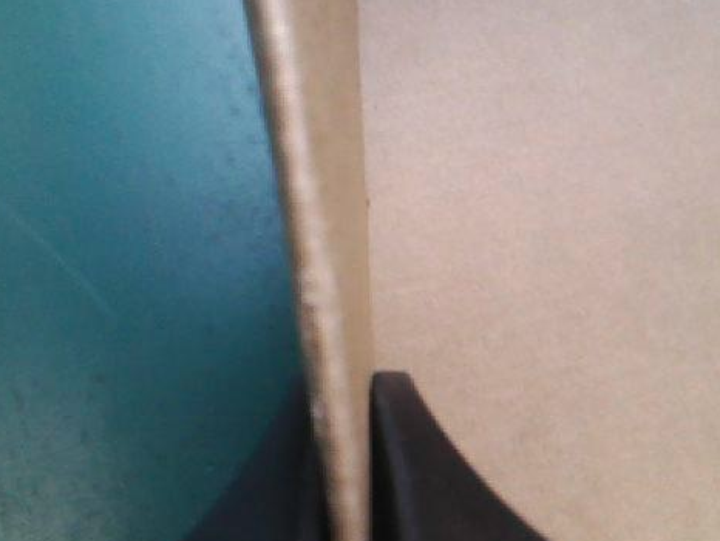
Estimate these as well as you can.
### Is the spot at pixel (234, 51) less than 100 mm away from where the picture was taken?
No.

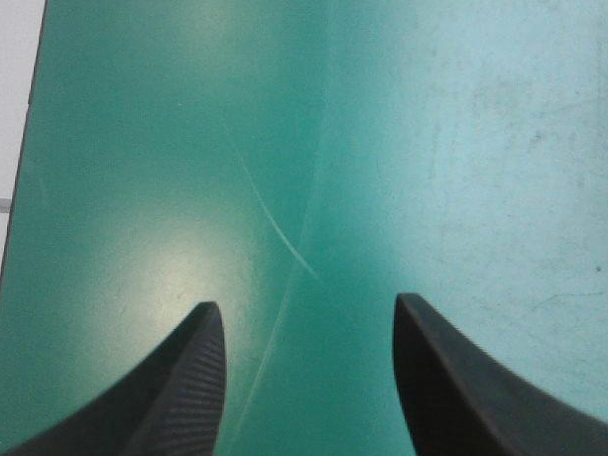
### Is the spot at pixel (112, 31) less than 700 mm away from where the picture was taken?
Yes.

